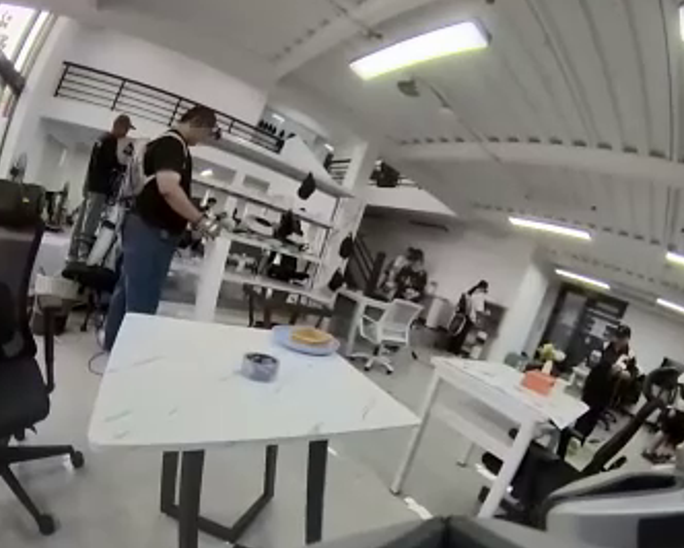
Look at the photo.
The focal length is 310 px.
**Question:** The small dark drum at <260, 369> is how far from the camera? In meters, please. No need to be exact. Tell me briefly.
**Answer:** Approximately 0.7 meters.

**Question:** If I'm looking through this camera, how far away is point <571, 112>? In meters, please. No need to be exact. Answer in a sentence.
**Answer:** The depth is 2.1 meters.

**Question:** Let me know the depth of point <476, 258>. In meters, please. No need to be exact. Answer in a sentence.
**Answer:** That's 5.3 meters.

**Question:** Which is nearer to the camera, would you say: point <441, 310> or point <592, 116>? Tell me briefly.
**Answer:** Going with point <592, 116>.

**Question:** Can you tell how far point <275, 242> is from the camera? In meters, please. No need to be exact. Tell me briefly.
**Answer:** Maybe 3.3 meters.

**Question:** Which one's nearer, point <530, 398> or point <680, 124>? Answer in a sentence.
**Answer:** Point <530, 398> sits closer.

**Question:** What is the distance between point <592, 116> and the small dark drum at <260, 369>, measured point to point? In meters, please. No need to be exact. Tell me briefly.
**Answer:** About 2.9 meters, straight-line.

